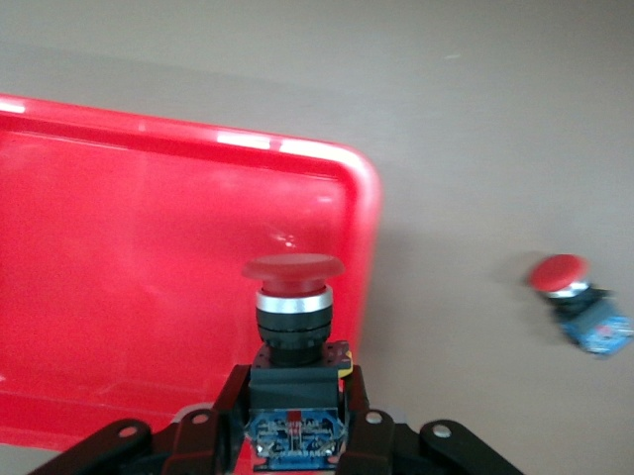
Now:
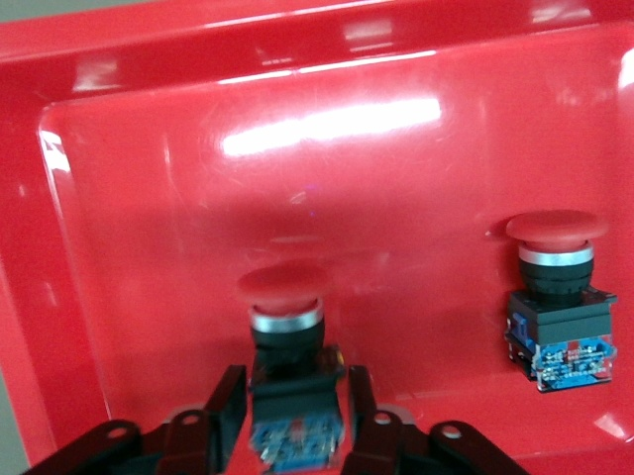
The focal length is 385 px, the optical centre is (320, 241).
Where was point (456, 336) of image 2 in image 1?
[199, 334]
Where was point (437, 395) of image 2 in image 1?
[181, 367]
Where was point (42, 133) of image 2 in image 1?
out of view
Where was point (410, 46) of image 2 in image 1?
[203, 158]
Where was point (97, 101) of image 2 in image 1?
[18, 136]
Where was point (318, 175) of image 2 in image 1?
[136, 215]
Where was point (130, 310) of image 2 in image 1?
[4, 262]
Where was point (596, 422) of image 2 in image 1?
hidden
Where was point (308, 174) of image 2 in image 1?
[131, 213]
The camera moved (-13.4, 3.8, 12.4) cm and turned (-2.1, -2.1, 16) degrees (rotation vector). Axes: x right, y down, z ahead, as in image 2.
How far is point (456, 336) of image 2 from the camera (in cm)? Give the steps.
In image 1: (199, 334)
Lens distortion: small
With the camera's turn undone = (199, 334) rotated by (2.1, 2.1, -16) degrees = (243, 346)
Parallax in x = 243 - 456 = -213 px
Pixels from centre = 243 - 320 = -77 px
Depth = (focal length * move right - pixels from centre * move ahead) / parallax = (385 * (-13.4) - (-77) * 12.4) / (-213) = (-5159 - (-954.8)) / (-213) = -4204.2 / (-213) = 19.7 cm
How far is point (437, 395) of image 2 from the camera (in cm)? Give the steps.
In image 1: (181, 367)
Lens distortion: small
With the camera's turn undone = (181, 367) rotated by (2.1, 2.1, -16) degrees = (235, 381)
Parallax in x = 235 - 437 = -202 px
Pixels from centre = 235 - 320 = -85 px
Depth = (focal length * move right - pixels from centre * move ahead) / parallax = (385 * (-13.4) - (-85) * 12.4) / (-202) = (-5159 - (-1054)) / (-202) = -4105 / (-202) = 20.3 cm
